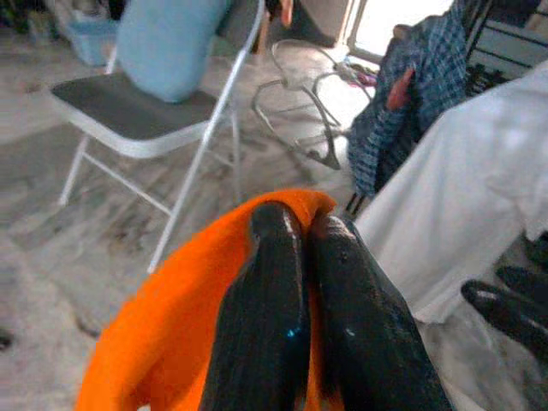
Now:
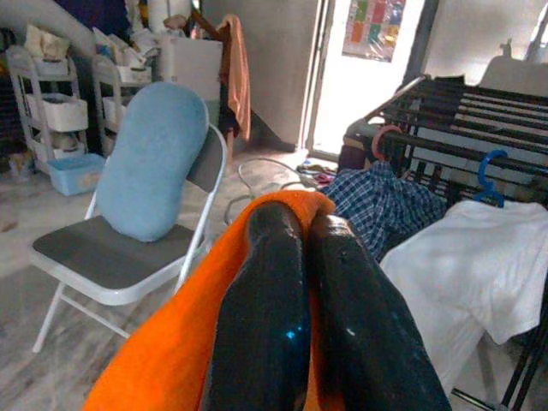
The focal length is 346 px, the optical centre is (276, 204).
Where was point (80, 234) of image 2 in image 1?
[100, 86]
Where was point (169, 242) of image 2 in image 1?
[192, 106]
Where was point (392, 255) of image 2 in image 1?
[451, 115]
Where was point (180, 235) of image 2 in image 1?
[203, 101]
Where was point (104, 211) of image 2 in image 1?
[126, 66]
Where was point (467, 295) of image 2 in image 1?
[522, 178]
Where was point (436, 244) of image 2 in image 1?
[504, 109]
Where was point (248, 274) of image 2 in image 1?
on the gripper
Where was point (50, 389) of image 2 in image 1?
[76, 237]
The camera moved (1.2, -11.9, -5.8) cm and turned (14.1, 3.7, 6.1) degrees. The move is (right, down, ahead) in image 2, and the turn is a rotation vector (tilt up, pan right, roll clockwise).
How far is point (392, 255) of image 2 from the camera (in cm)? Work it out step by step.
Match in image 1: (451, 115)
Lens distortion: small
Without the rotation = (451, 115) rotated by (-14.1, -3.7, -6.1) degrees = (413, 188)
Shift in y = 188 - 255 = -67 px
Pixels from centre = 188 - 204 = -16 px
Depth = (focal length · move down - pixels from centre · move ahead) / shift = (346 · (-11.9) - (-16) · (-5.8)) / (-67) = (-4117.4 - 92.8) / (-67) = -4210.2 / (-67) = 62.8 cm
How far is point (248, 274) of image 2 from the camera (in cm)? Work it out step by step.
Match in image 1: it moves with the camera, so can't triangulate
Estimated depth ≈ 6.7 cm
